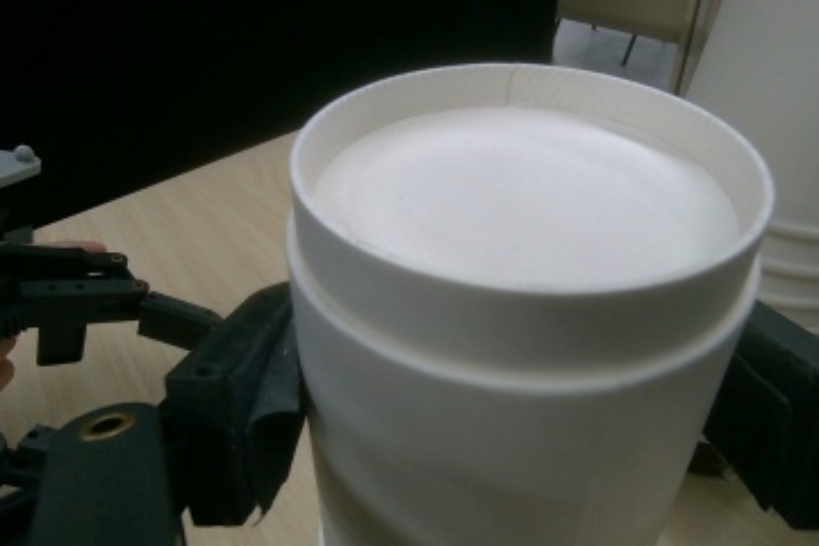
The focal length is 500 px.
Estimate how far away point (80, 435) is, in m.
0.060
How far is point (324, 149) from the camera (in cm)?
7.5
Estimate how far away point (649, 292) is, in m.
0.048
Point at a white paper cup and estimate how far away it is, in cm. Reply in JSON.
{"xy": [513, 383], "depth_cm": 5.1}
